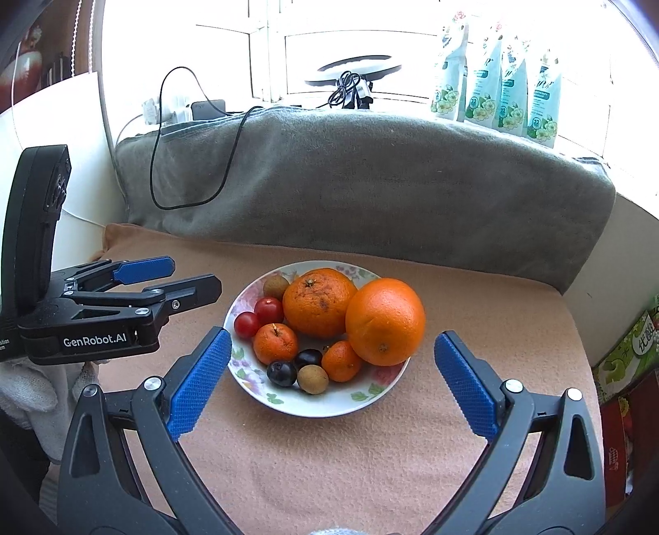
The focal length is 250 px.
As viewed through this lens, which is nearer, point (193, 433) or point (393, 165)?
point (193, 433)

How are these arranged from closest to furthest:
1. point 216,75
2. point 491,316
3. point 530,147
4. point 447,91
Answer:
1. point 530,147
2. point 491,316
3. point 447,91
4. point 216,75

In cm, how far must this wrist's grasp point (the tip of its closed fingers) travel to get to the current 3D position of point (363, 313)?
5.1

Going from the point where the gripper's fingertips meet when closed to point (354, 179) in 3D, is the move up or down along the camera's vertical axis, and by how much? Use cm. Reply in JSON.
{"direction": "up", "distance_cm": 12.3}

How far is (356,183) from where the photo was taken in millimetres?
263

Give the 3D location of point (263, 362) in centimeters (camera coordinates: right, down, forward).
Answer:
(-6.0, 9.1, 20.6)

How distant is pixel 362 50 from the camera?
72.7cm

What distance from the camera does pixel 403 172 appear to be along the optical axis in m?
0.244

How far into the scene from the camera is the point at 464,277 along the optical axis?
296mm

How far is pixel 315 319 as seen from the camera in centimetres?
21.2

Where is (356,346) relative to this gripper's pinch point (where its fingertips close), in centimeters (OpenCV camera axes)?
(1.8, 2.7, 5.0)

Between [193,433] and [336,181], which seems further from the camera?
[336,181]

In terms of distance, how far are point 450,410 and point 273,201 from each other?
28.7 cm

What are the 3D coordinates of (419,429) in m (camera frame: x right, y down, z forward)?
(0.073, 0.140, 0.166)

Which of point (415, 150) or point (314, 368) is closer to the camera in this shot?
point (314, 368)

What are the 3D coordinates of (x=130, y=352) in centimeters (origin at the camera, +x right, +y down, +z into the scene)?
(-9.0, 4.1, 8.2)

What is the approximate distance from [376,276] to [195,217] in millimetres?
284

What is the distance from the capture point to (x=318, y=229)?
1.023ft

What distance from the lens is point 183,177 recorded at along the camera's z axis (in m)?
0.309

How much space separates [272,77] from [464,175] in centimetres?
97.7

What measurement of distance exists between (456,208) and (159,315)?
28.2cm

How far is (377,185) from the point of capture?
260mm

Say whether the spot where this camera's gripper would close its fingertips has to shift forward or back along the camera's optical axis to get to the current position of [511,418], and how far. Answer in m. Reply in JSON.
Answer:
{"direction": "back", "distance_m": 0.080}

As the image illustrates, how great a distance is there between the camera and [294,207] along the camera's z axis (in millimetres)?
289

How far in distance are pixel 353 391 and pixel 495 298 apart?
21.3cm

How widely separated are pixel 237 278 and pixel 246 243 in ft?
0.191

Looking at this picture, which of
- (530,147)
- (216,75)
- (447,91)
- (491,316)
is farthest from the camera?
(216,75)
